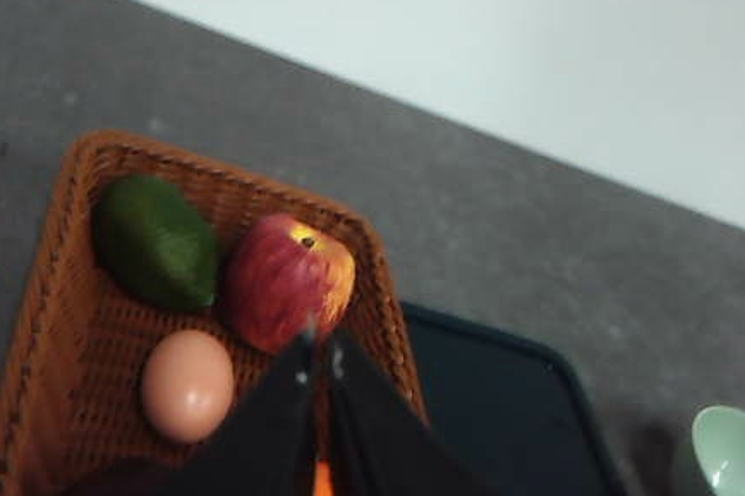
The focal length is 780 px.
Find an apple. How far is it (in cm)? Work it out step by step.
Position in the image: (290, 273)
Opposite edges: (256, 347), (315, 231)
Size in pixels = √((315 − 256)² + (347 − 231)²) = 130 px
Actual size ≈ 7.1 cm
Depth = focal length × actual size / size in pixels = 780 × 7.1 / 130 = 42.6 cm
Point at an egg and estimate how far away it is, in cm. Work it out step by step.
Position in the image: (187, 385)
Opposite edges: (169, 439), (204, 333)
Size in pixels = √((204 − 169)² + (439 − 333)²) = 112 px
Actual size ≈ 5.3 cm
Depth = focal length × actual size / size in pixels = 780 × 5.3 / 112 = 36.9 cm
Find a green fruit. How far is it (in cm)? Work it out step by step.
Position in the image: (157, 246)
Opposite edges: (105, 192), (214, 301)
Size in pixels = √((214 − 105)² + (301 − 192)²) = 154 px
Actual size ≈ 8.2 cm
Depth = focal length × actual size / size in pixels = 780 × 8.2 / 154 = 41.5 cm
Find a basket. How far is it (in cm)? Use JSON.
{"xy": [64, 419], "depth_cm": 34.8}
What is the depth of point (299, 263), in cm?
40.8
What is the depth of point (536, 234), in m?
0.740
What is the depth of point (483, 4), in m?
0.783
